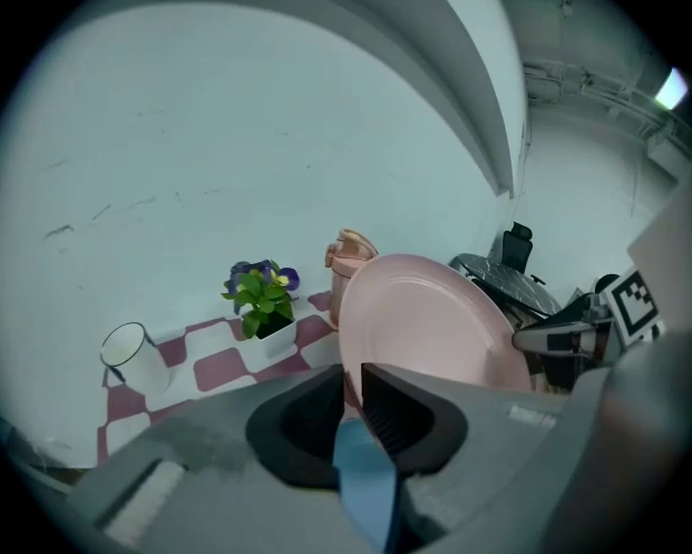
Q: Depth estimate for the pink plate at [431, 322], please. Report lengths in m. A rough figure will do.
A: Close to 0.17 m.
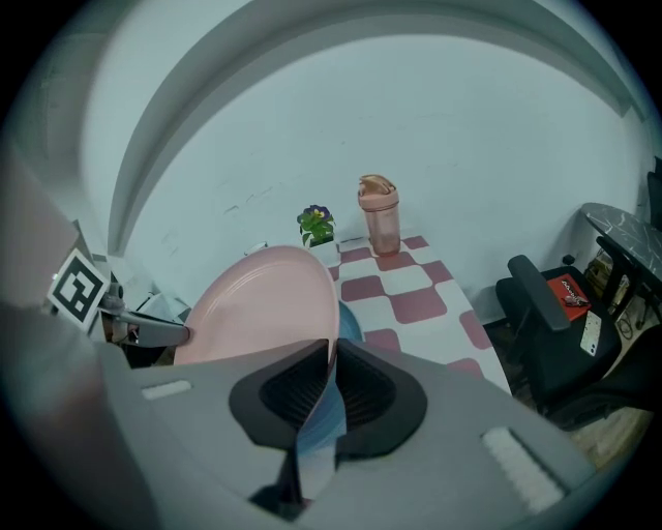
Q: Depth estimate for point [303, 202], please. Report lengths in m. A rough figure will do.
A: Close to 0.46 m.
